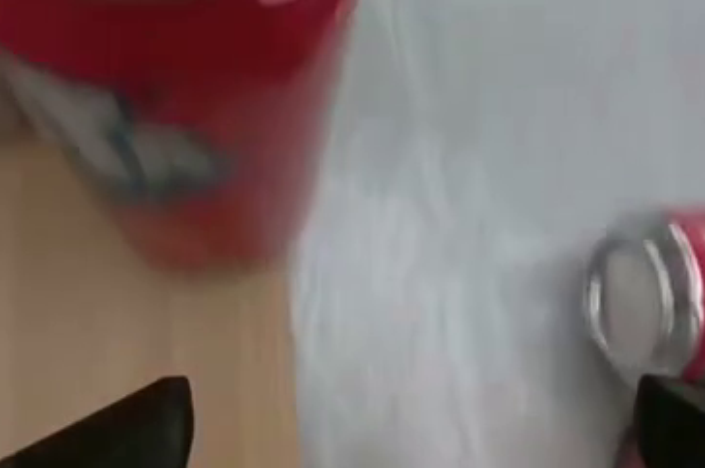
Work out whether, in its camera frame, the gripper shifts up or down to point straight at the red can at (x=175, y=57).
Up

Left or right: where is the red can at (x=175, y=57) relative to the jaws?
Left

